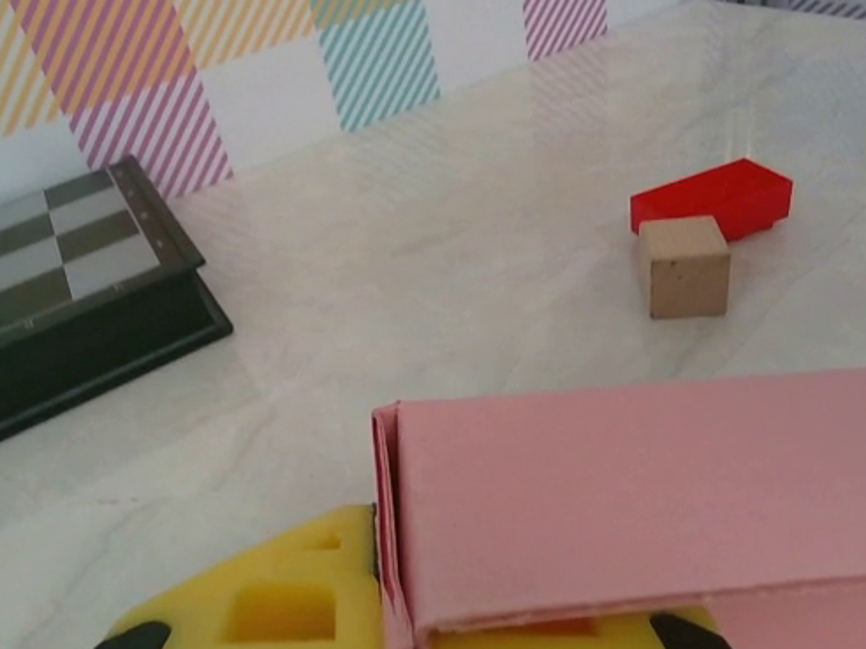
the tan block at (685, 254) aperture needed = 3.2 cm
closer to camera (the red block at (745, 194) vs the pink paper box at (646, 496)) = the pink paper box
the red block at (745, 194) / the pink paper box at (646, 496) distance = 27.5 cm
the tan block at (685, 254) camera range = 26.6 cm
